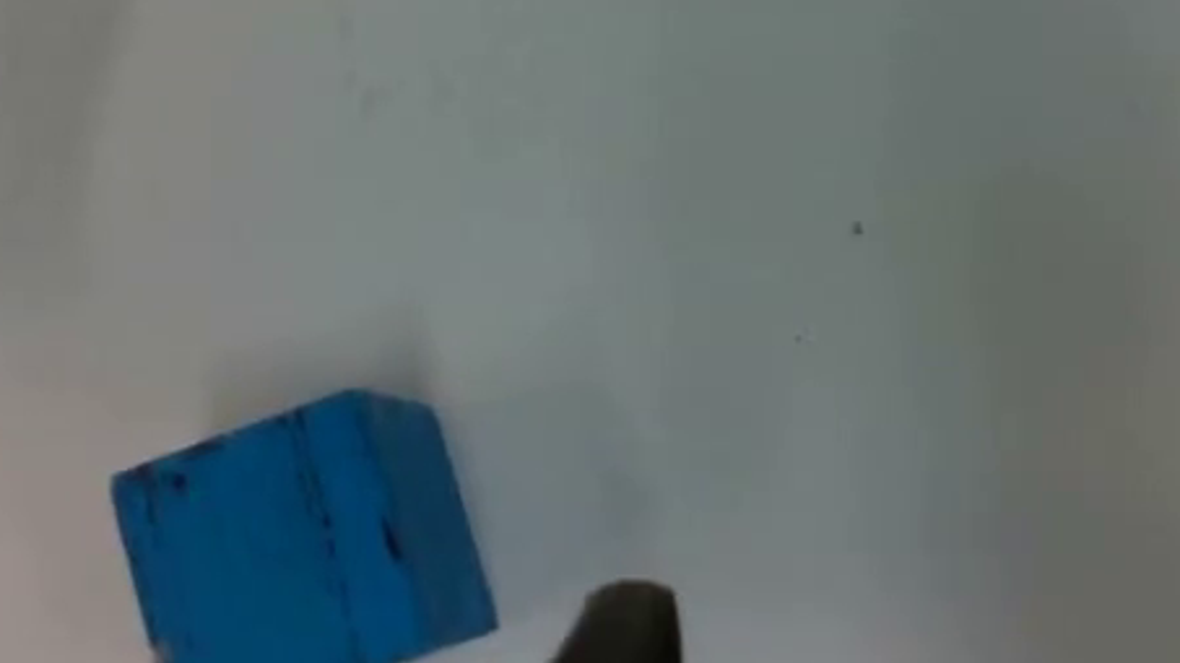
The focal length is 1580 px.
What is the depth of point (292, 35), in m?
0.357
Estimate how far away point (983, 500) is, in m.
0.323
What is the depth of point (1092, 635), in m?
0.316
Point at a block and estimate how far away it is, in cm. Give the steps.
Position in the image: (297, 562)
Endpoints: (142, 605), (460, 499)
Span in the image = √((460 - 142)² + (605 - 499)²) = 335 px
True span ≈ 6.4 cm
Depth = focal length · true span / span in the image = 1580 · 6.4 / 335 = 30.2 cm
